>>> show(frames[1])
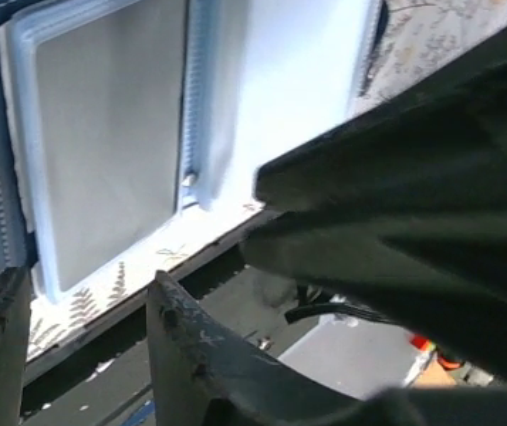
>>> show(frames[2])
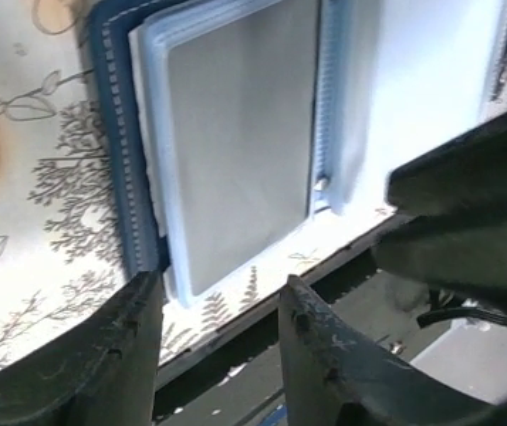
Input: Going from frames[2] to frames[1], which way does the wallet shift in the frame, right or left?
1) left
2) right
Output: 1
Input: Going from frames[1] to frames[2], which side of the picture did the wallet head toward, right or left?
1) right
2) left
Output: 1
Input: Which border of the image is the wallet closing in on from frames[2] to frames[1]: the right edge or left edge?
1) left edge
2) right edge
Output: 1
